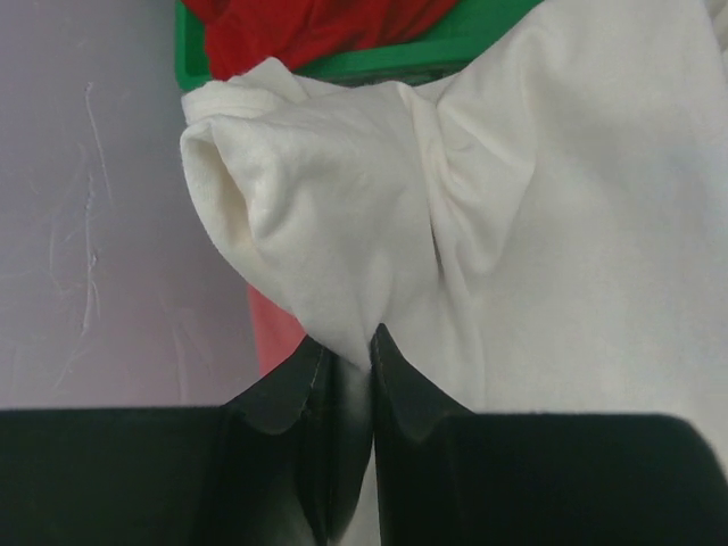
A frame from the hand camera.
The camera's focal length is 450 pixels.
[request] I'm trying to figure out if the spot at [567, 388] or the spot at [102, 203] is closer to the camera. Which?
[reply] the spot at [567, 388]
[request] Depth check: is the spot at [61, 280] in front of the spot at [640, 121] from the camera's point of view?
[reply] no
[request] Answer this for the image: the spot at [170, 113] closer to the camera than the spot at [568, 87]?
[reply] no
[request] Tell me the distance from the viewpoint to the spot at [726, 379].
[reply] around 16.1 cm
